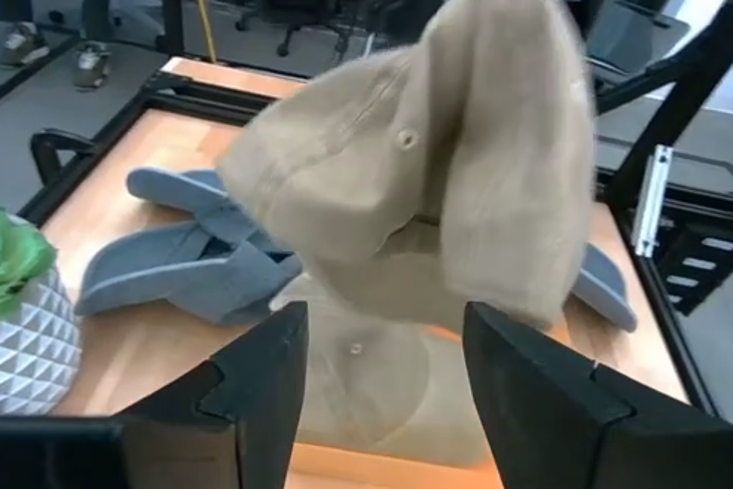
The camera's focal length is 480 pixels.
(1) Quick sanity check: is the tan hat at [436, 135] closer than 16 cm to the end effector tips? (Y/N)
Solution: Y
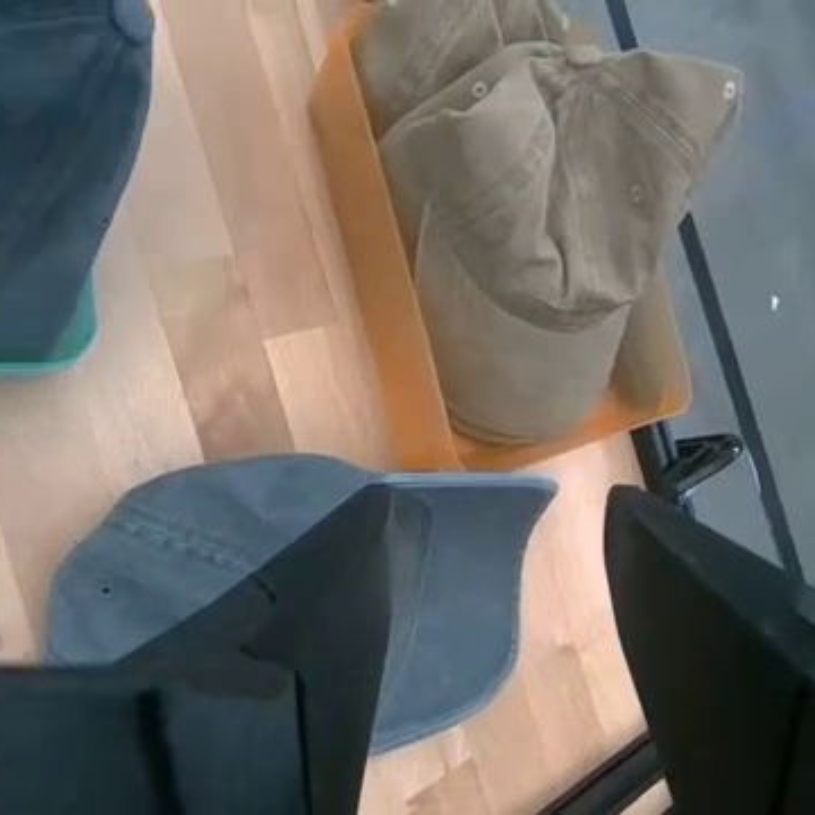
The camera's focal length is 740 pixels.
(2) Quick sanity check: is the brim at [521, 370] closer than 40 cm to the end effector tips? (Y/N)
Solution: Y
